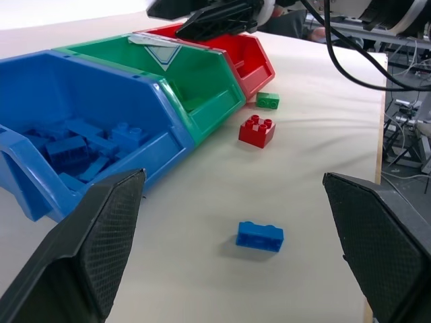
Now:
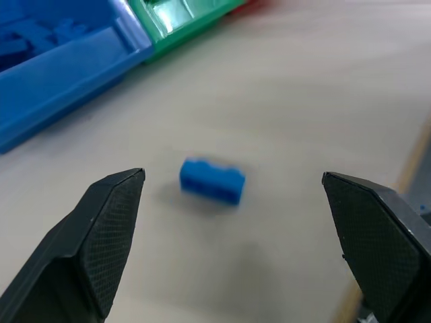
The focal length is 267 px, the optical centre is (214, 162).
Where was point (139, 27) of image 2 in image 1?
[185, 130]
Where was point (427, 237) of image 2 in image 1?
on the gripper
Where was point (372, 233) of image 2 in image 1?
on the gripper
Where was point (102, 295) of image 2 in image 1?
on the gripper
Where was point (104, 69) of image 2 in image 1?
[165, 164]
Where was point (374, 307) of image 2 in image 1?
on the gripper
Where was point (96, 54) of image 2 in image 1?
[159, 154]
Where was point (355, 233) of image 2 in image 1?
on the gripper
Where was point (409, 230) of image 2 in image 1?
on the gripper
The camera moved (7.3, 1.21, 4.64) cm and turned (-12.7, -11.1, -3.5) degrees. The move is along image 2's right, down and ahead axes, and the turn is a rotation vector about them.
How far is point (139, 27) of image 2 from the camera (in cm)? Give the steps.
Same point in image 1: (185, 130)
Lens distortion: small
With the camera's turn undone = (185, 130) rotated by (12.7, 11.1, 3.5) degrees = (241, 67)
Parallax in x = 241 - 139 = 102 px
Pixels from centre = 241 - 214 = 27 px
Depth = (focal length * move right - pixels from centre * move ahead) / parallax = (267 * 7.3 - 27 * 4.64) / 102 = (1949.1 - 125.28) / 102 = 1823.82 / 102 = 17.9 cm
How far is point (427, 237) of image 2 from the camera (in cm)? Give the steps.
Same point in image 1: it moves with the camera, so can't triangulate
Depth: about 5.8 cm
